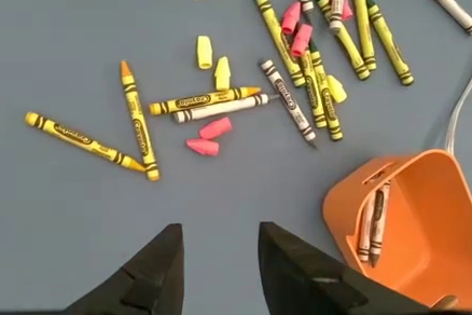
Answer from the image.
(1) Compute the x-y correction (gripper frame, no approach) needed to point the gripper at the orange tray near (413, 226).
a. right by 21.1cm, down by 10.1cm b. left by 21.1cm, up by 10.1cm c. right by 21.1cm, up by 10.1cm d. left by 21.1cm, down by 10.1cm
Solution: a.
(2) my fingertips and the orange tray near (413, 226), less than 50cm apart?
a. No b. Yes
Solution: b.
